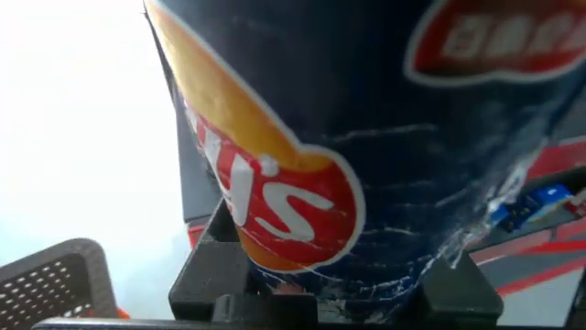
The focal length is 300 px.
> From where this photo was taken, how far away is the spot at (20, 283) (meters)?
It's 0.297 m away.
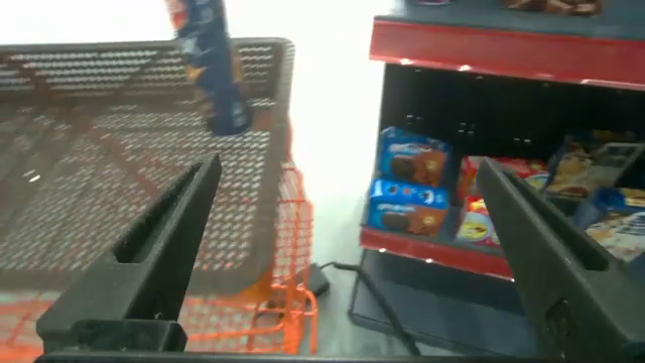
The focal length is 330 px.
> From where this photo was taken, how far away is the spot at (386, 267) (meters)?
It's 1.002 m away.
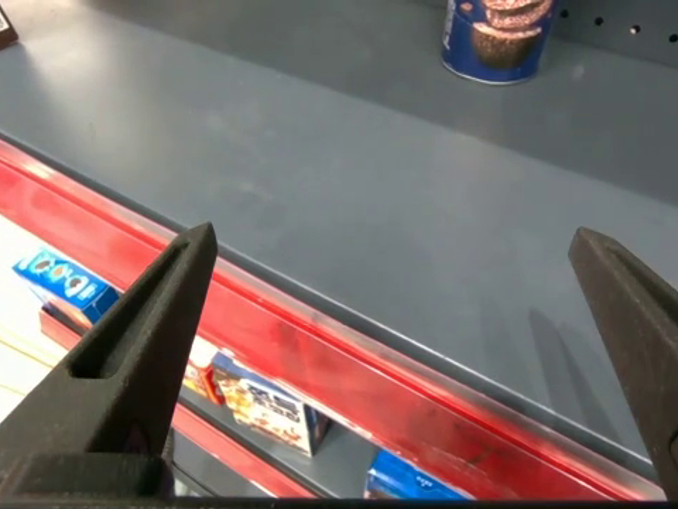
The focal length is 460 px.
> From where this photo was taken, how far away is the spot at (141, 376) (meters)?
It's 0.082 m away.
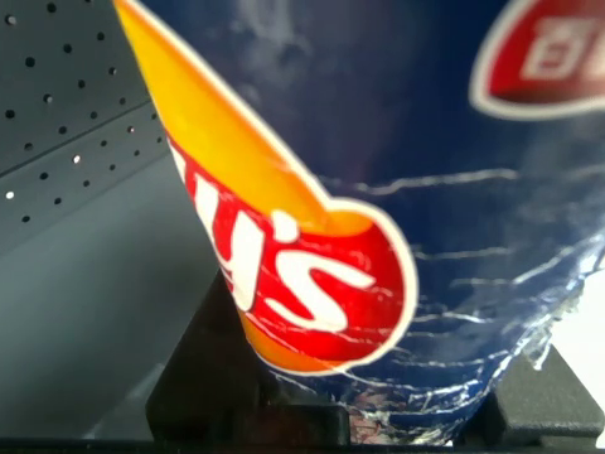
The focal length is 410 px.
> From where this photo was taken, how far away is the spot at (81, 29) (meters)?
It's 0.274 m away.
